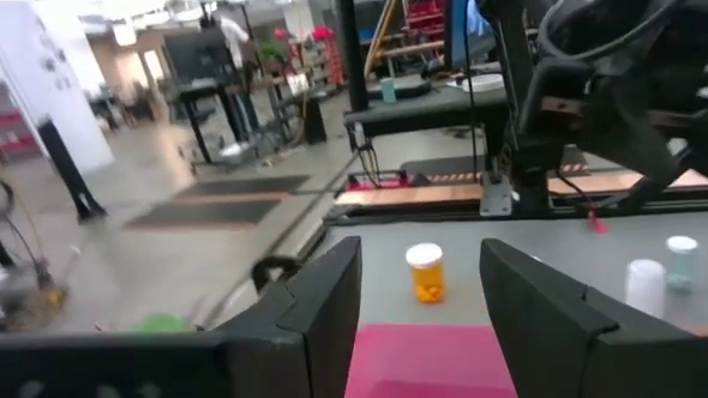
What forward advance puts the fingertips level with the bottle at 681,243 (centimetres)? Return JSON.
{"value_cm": 27.9}
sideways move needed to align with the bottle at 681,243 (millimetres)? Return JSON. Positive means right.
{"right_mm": 311}
